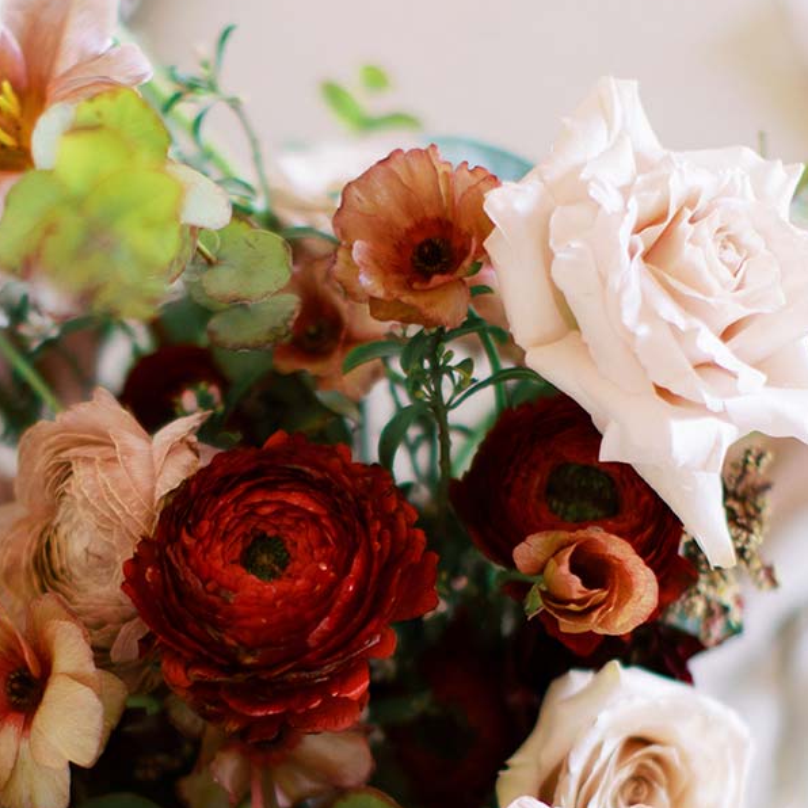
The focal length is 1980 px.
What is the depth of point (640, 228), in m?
0.491
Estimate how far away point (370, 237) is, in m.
0.521
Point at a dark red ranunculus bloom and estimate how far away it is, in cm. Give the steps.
Location: (281, 586)
Endpoints: (201, 715), (361, 464)
Size in pixels = sqrt((361 - 201)^2 + (715 - 464)^2) = 298 px
True size ≈ 7.4 cm
Depth = focal length * true size / size in pixels = 1980 * 7.4 / 298 = 49.2 cm
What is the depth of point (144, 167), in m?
0.484
